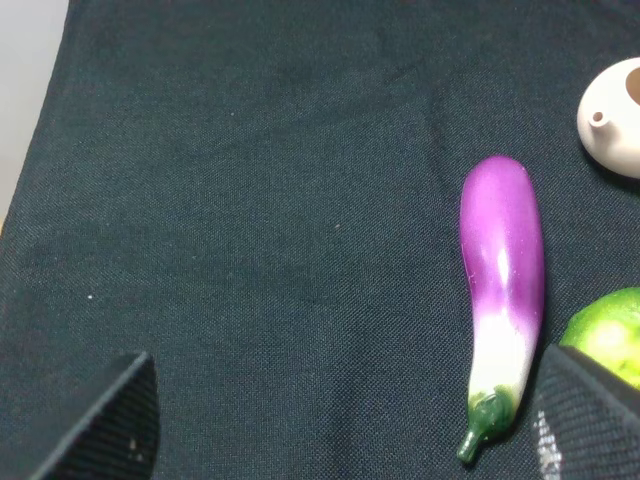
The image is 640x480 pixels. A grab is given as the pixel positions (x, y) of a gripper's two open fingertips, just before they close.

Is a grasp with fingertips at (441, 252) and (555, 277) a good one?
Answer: Yes

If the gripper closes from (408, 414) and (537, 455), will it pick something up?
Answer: No

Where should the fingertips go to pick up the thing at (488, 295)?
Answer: [[446, 293], [557, 303]]

